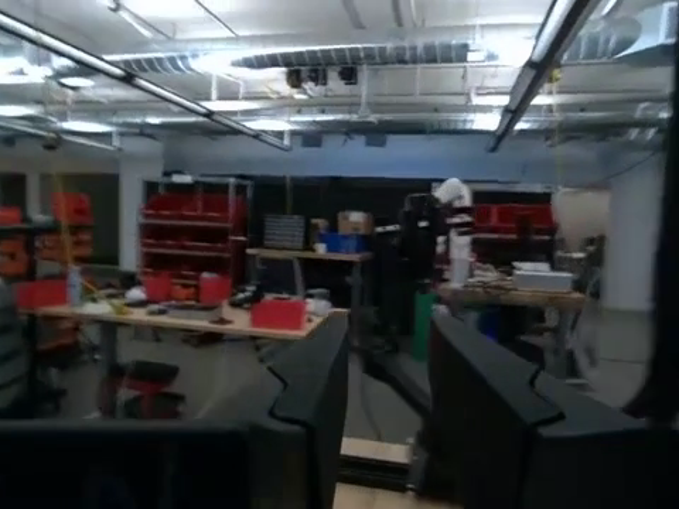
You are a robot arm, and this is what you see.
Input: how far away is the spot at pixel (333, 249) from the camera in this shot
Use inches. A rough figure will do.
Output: Looks like 179 inches.
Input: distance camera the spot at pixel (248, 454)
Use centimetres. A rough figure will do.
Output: Looks like 4 centimetres.
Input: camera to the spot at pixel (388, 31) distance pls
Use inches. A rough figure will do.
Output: About 139 inches from the camera.
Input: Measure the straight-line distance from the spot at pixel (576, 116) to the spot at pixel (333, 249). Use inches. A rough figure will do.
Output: I get 103 inches.
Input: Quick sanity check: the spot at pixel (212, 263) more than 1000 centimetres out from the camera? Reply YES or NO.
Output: NO
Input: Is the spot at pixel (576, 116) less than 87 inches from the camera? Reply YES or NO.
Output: NO
